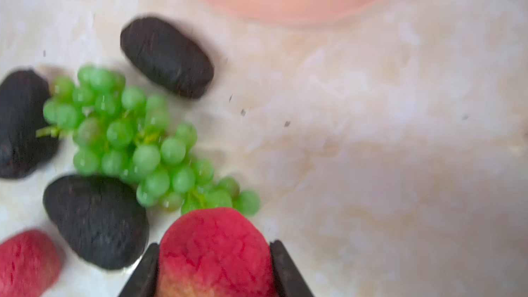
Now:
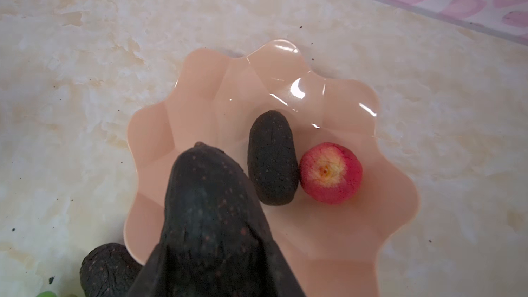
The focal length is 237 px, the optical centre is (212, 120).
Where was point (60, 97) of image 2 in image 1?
out of view
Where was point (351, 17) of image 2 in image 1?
out of view
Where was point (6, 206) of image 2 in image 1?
[30, 37]
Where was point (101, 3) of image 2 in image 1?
out of view
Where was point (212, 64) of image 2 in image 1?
out of view
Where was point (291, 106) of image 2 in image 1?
out of view
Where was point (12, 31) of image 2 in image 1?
out of view
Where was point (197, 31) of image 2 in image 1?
out of view
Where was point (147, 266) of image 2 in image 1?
on the gripper
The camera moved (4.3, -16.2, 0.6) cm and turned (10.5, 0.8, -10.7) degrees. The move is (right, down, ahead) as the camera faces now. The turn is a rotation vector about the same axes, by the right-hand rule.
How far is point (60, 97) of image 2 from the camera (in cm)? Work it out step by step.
Same point in image 1: out of view, so can't triangulate
Depth by eye ≈ 31.3 cm
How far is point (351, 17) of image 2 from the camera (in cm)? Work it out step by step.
Same point in image 1: out of view, so can't triangulate
Depth by eye ≈ 35.3 cm
